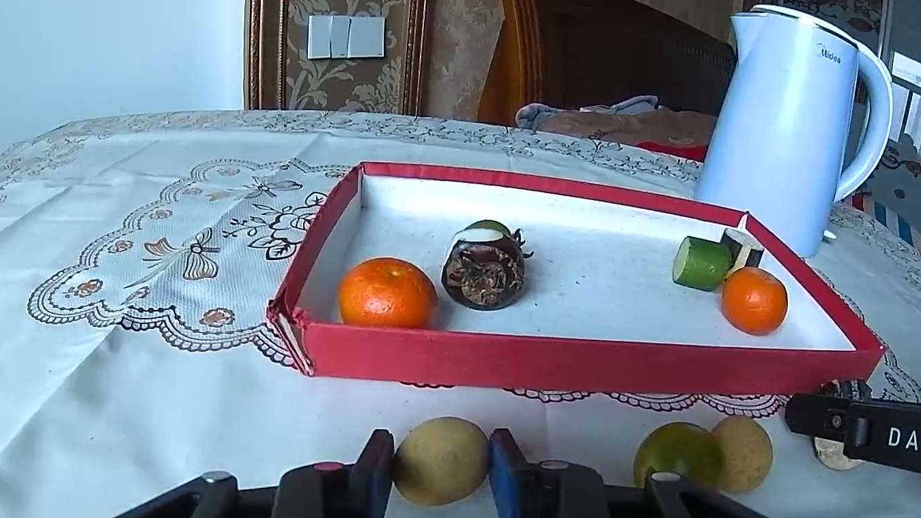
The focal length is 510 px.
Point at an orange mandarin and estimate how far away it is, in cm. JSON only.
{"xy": [387, 293], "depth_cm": 21.6}
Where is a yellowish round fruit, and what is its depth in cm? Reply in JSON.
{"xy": [439, 462], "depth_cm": 14.0}
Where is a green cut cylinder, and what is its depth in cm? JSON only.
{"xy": [702, 263], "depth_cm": 29.4}
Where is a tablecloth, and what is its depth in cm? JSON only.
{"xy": [105, 276], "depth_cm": 26.5}
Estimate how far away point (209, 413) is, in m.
0.189
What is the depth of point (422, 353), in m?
0.202
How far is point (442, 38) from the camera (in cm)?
112.9
